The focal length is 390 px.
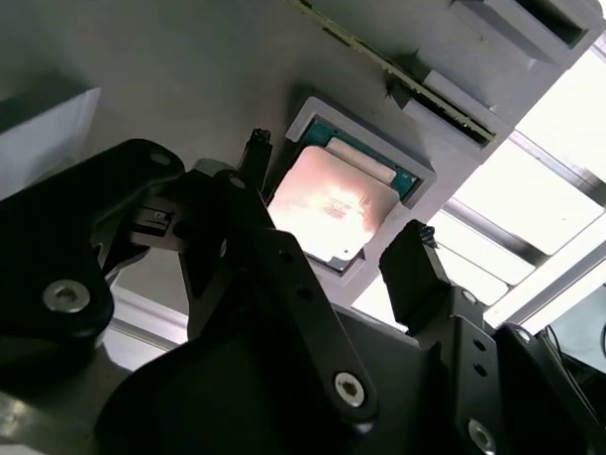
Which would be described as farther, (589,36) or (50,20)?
(50,20)

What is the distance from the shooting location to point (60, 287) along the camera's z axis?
0.062 meters

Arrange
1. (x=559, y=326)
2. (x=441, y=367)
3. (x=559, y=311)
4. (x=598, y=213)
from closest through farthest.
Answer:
(x=441, y=367), (x=598, y=213), (x=559, y=311), (x=559, y=326)

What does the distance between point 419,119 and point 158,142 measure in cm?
9.9

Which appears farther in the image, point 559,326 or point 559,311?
point 559,326

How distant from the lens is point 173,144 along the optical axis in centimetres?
15.6

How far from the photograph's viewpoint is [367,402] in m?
0.062

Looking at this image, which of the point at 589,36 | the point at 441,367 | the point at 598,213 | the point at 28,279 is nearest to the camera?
the point at 28,279

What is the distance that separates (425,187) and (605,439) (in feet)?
0.305

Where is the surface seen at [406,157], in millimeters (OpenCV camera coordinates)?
(38, -26, 145)

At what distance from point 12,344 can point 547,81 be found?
16.7 cm

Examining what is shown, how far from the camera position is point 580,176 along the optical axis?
0.166m

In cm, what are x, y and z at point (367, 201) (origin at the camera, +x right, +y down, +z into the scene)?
(2.5, -1.0, 15.1)

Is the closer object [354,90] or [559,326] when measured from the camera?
[354,90]

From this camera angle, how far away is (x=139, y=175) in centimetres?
9.4

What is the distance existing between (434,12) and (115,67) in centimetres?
11.3

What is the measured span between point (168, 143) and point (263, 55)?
0.052 meters

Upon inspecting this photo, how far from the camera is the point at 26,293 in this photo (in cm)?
5.9

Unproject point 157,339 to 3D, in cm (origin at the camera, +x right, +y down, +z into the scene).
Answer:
(-8.5, 6.6, 23.1)

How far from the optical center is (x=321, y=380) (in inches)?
2.43

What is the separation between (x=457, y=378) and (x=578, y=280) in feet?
0.528

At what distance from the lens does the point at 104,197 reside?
84 mm

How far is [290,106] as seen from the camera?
146 millimetres
